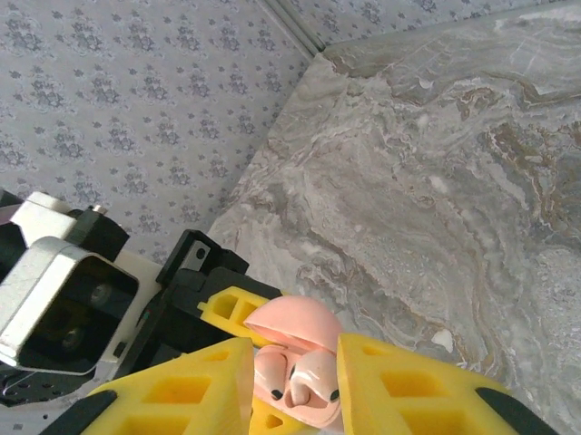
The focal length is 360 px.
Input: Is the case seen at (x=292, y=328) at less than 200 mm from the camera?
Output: yes
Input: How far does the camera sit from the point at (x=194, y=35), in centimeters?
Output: 67
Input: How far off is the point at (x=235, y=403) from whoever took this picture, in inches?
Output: 3
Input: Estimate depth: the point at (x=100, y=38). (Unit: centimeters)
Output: 59
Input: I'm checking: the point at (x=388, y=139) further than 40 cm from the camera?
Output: yes
